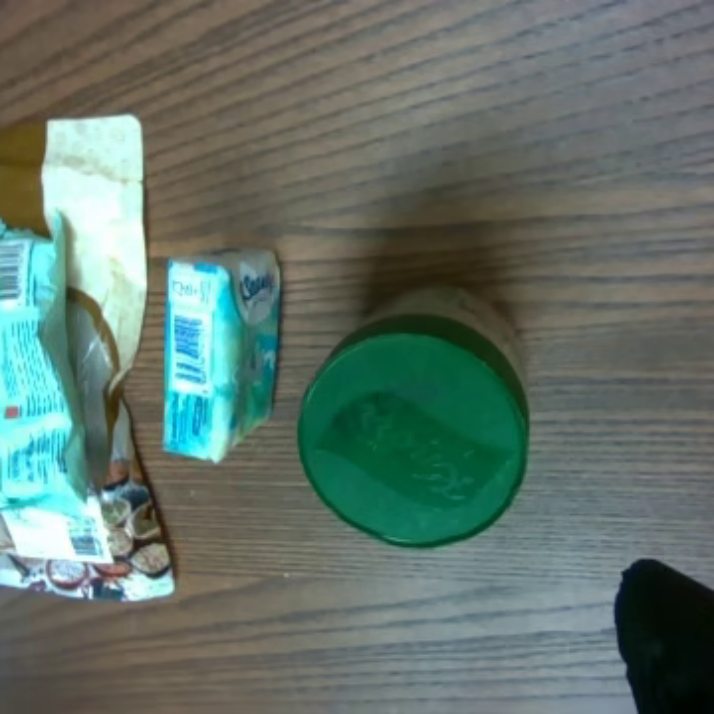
Along the image's horizontal, which way should someone push the printed barcode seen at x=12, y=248 to move it toward the green-lidded jar, left or right? right
Does the printed barcode appear somewhere other than right of the photo's centre? yes
With pixel rows counted downward from the top edge, which has the larger row number, the green-lidded jar or the printed barcode? the green-lidded jar
Which of the green-lidded jar or the printed barcode could the wrist camera touch with a longer straight move? the printed barcode
Considering only the green-lidded jar and the printed barcode, is the printed barcode in the background or the foreground? the background
